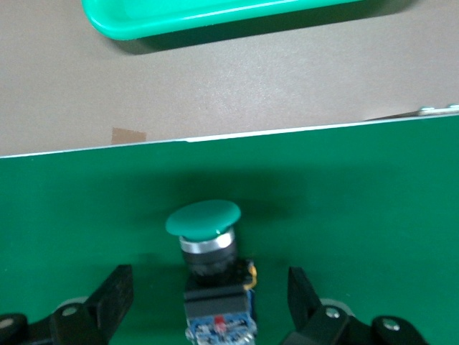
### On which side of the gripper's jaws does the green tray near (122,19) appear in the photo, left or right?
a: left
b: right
a

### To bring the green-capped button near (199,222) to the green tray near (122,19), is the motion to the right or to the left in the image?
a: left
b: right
a

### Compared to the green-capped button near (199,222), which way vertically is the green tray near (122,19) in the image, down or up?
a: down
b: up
b

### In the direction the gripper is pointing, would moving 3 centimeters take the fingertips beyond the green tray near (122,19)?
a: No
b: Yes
a

